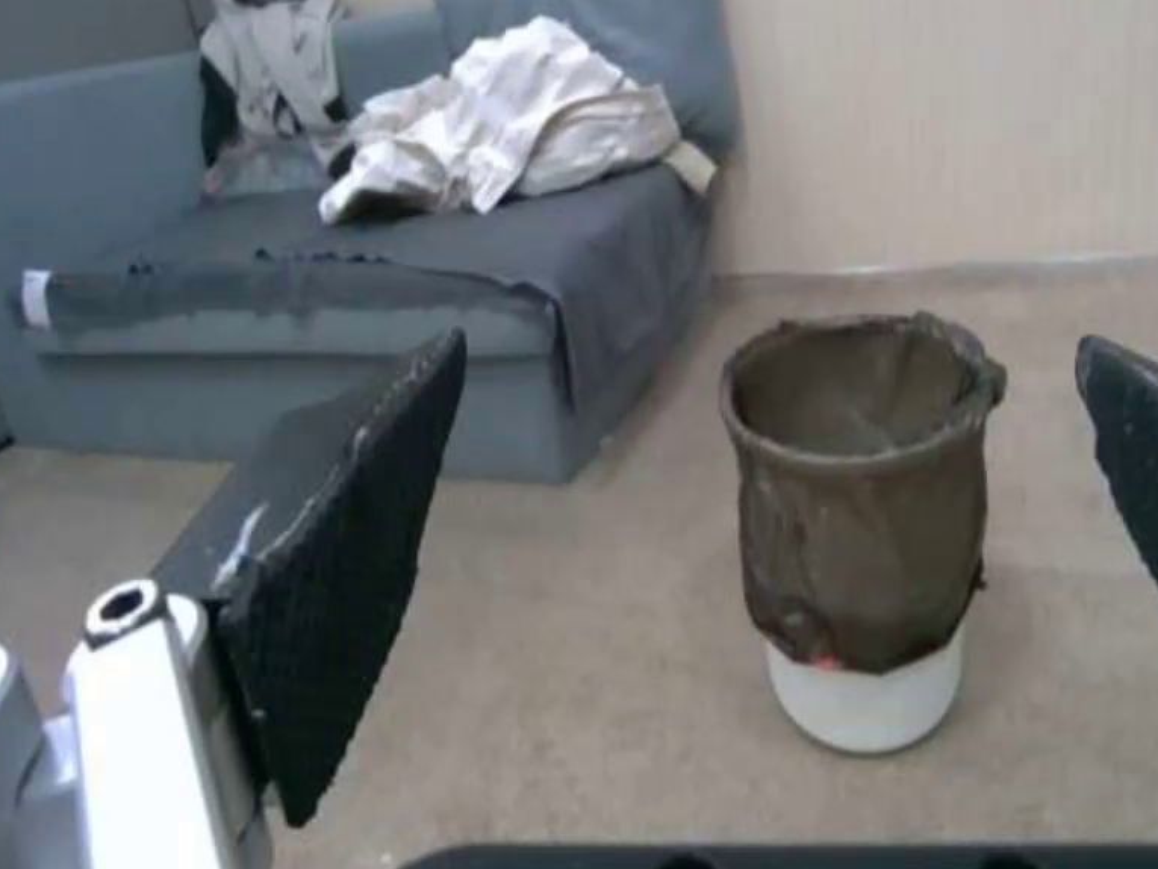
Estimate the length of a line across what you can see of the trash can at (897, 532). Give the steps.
Actual span ≈ 20.7 cm
Opposite edges: (740, 532), (983, 532)
Apparent span = 983 - 740 = 243 px
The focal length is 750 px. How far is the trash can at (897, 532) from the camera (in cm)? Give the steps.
Distance from the camera = focal length * actual span / apparent span = 750 * 20.7 / 243 = 63.9 cm
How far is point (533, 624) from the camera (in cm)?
88.7
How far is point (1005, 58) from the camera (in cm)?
147.6
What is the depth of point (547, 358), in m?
1.04
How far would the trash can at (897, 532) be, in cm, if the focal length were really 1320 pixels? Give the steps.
Distance from the camera = focal length * actual span / apparent span = 1320 * 20.7 / 243 = 112.4 cm
